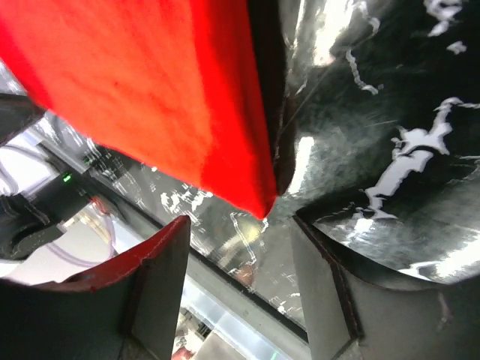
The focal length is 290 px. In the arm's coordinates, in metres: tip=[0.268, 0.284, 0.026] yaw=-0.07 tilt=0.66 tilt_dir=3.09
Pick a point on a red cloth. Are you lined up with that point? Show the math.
Red cloth: at (154, 78)
Where the gripper would land if it went straight down: (260, 198)
Gap right in the image ~ -0.044 m
Gap up in the image ~ 0.062 m
Image right, in the arm's axes = (cos(yaw), sin(yaw)) = (cos(-0.07), sin(-0.07)) = (0.998, -0.070)
Image up, in the arm's axes = (-sin(yaw), cos(yaw)) = (0.070, 0.998)
Move = gap right * image right + gap up * image up = -0.044 * (0.998, -0.070) + 0.062 * (0.070, 0.998) = (-0.040, 0.065) m
Target = tip + move = (0.268, 0.284) + (-0.040, 0.065) = (0.228, 0.349) m
Distance to move = sqrt((-0.040)**2 + 0.065**2) = 0.076 m
Lined up (within 0.02 m)? 0.076 >= 0.02, so no
